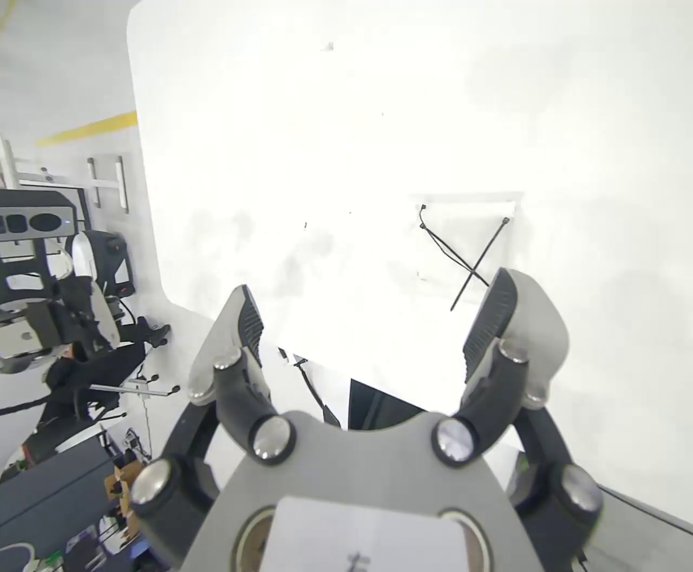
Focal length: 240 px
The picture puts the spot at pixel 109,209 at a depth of 97.8 inches.
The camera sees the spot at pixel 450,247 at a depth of 9.6 inches.
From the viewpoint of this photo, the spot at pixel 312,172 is 12.4 inches away.
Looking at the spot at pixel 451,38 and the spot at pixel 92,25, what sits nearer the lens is the spot at pixel 451,38.
